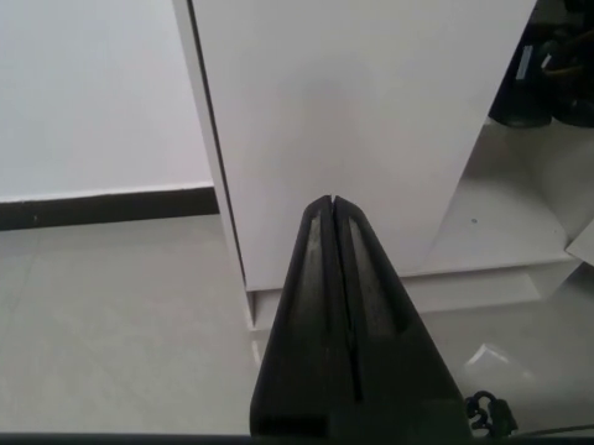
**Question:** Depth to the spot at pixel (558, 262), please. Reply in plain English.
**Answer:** The camera sees the spot at pixel (558, 262) at a depth of 0.548 meters.

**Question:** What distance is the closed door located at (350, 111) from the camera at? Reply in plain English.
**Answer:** From the look of it, the closed door located at (350, 111) is 0.295 meters from the camera.

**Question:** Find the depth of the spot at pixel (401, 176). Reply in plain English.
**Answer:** The camera sees the spot at pixel (401, 176) at a depth of 0.351 meters.

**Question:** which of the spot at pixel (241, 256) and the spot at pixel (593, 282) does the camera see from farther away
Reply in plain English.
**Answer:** Of the spot at pixel (241, 256) and the spot at pixel (593, 282), the camera is farther from the spot at pixel (593, 282).

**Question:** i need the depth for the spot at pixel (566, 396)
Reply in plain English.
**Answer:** Seen from the camera, the spot at pixel (566, 396) lies at a depth of 0.517 meters.

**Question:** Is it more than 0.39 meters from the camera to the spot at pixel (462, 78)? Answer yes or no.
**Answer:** No.

